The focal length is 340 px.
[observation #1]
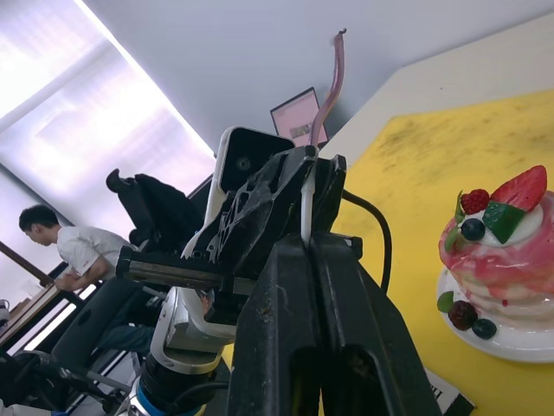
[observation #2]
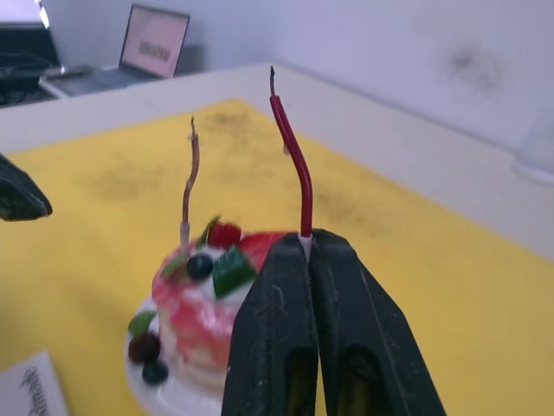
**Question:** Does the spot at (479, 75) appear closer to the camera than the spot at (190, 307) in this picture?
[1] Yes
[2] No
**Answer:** 2

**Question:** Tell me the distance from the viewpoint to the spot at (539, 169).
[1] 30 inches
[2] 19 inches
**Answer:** 2

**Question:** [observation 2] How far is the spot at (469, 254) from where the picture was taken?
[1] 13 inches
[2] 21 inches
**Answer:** 1

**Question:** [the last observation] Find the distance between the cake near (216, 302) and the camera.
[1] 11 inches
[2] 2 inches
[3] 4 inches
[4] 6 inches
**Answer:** 4

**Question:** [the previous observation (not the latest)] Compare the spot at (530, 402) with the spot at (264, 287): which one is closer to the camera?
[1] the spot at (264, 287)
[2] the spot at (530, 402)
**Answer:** 1

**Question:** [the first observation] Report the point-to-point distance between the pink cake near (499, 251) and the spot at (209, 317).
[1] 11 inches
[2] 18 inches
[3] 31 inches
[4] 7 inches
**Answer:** 4

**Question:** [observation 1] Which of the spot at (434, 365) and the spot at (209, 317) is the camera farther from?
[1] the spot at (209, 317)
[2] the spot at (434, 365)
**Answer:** 2

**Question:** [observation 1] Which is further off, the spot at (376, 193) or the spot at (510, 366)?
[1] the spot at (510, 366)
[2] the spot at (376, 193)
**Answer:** 2

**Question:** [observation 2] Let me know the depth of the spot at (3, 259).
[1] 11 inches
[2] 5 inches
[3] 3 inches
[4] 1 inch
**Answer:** 1

